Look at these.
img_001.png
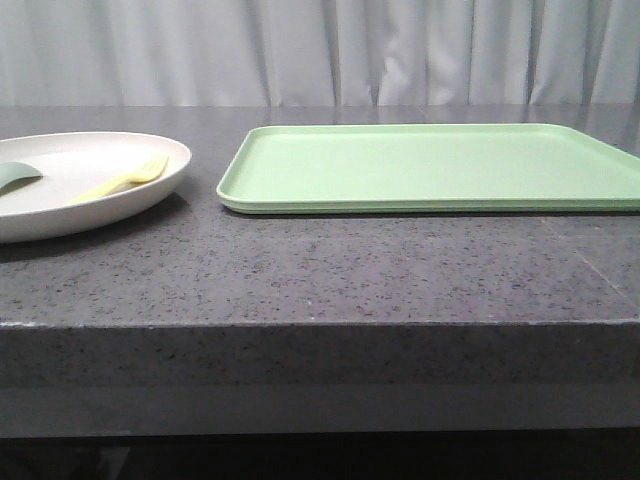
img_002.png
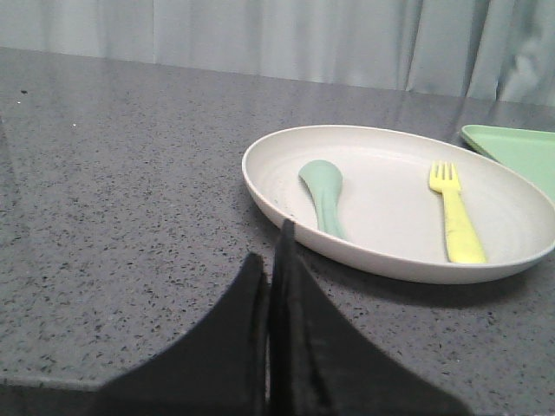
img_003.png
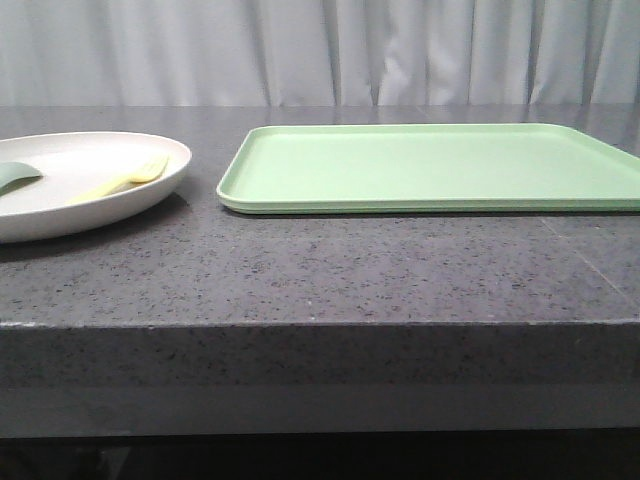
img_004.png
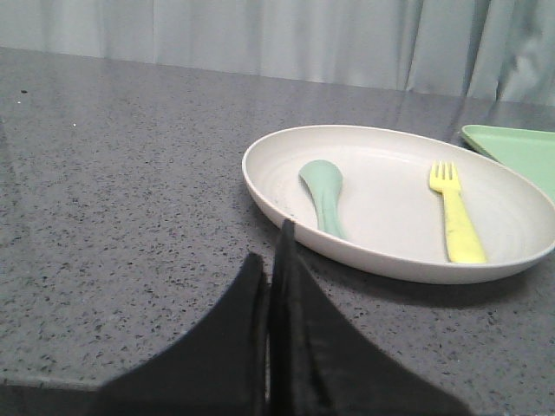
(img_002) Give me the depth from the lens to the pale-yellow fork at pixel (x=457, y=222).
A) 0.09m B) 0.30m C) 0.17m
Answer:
B
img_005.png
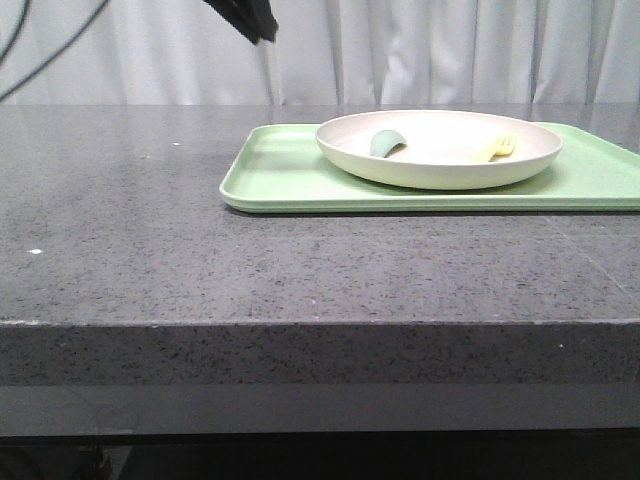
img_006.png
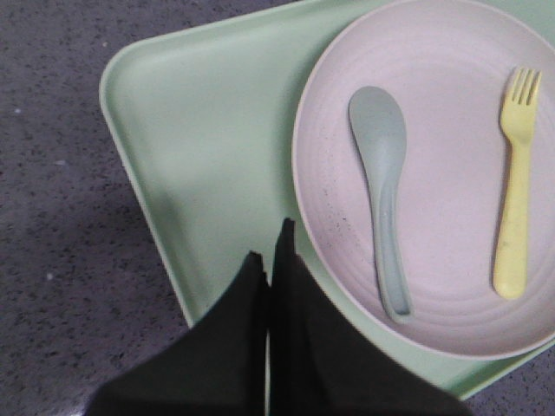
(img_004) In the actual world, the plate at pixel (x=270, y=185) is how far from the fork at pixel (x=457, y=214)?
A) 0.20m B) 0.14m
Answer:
B
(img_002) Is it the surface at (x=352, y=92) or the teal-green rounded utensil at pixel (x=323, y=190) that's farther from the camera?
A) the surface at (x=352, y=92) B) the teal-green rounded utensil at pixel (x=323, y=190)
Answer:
A
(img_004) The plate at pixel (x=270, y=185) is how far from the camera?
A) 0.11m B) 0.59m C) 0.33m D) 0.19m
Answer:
C
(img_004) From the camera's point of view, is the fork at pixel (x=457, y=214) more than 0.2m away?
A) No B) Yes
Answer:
B
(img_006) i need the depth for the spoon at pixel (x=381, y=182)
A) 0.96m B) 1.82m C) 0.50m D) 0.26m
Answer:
D
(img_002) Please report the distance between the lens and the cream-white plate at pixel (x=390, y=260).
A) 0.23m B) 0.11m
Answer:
A
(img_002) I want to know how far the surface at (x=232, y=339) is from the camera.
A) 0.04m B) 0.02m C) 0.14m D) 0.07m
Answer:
D
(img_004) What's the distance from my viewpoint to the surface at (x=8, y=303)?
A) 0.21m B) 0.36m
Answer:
A
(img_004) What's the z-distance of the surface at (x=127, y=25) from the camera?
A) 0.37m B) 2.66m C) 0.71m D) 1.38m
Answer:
C
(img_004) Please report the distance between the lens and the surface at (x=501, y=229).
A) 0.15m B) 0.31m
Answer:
B
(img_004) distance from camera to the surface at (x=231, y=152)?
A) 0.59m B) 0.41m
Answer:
B
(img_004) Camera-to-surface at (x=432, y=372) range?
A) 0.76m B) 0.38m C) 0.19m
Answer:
C
